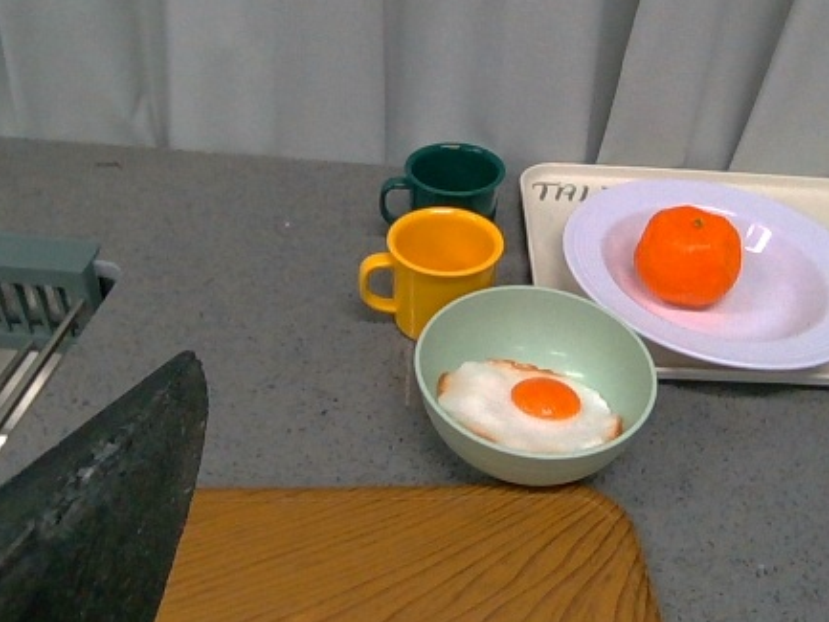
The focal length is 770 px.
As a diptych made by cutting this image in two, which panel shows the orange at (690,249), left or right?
right
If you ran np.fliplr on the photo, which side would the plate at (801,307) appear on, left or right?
left
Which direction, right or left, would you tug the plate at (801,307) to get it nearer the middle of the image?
left
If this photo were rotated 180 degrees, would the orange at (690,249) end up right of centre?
no
